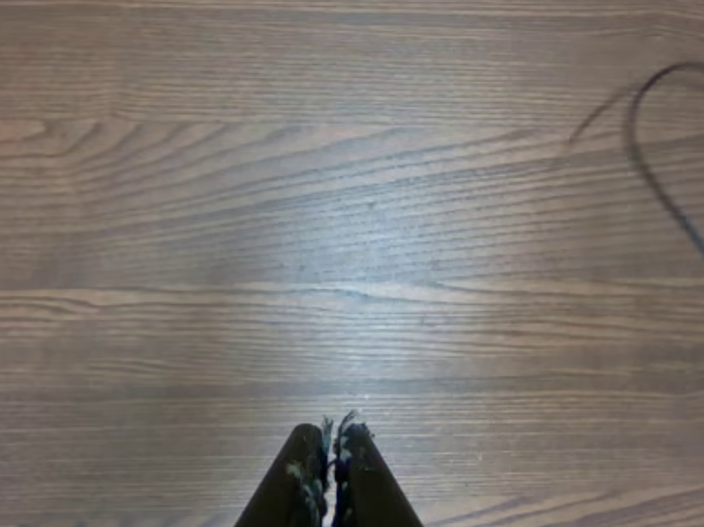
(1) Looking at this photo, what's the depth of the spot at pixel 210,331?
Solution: 43.0cm
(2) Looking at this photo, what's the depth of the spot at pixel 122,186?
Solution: 42.7cm
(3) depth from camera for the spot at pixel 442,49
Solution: 46.7cm
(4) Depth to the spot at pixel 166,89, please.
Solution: 43.6cm
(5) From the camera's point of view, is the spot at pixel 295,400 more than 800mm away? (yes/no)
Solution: no
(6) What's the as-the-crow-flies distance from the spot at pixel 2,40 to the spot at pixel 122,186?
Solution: 14.0cm
